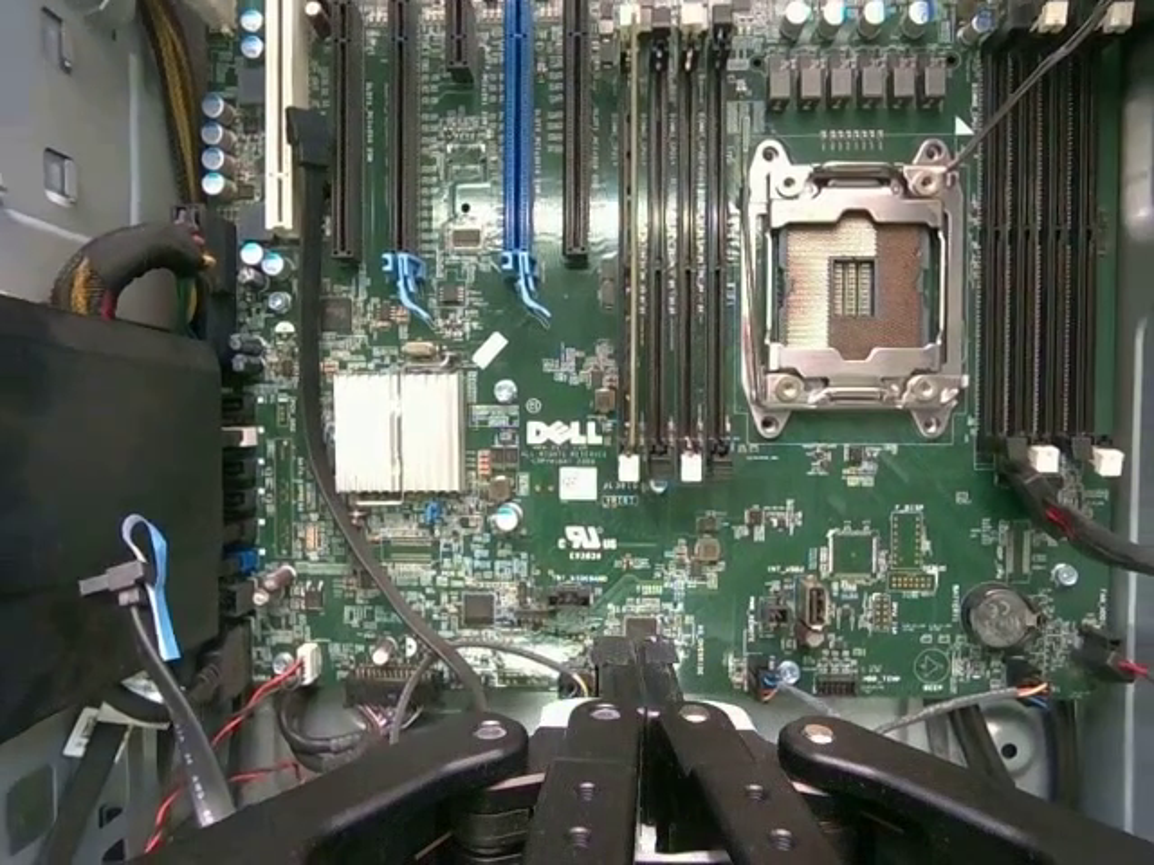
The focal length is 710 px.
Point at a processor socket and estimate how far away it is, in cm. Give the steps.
Position in the image: (851, 244)
Edge pixels: (854, 163), (854, 409)
Apparent size = 409 - 163 = 246 px
Actual size ≈ 8.5 cm
Distance from the camera = focal length · actual size / apparent size = 710 · 8.5 / 246 = 24.5 cm
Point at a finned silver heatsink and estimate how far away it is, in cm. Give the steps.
Position in the image: (399, 433)
Edge pixels: (334, 433), (462, 433)
Apparent size = 462 - 334 = 128 px
Actual size ≈ 4.6 cm
Distance from the camera = focal length · actual size / apparent size = 710 · 4.6 / 128 = 25.5 cm
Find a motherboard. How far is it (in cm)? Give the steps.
Position in the image: (691, 346)
Edge pixels: (238, 349), (1111, 349)
Apparent size = 1111 - 238 = 873 px
Actual size ≈ 30.7 cm
Distance from the camera = focal length · actual size / apparent size = 710 · 30.7 / 873 = 25.0 cm
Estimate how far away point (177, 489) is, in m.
0.21
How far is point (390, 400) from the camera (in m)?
0.25
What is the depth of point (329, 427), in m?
0.26
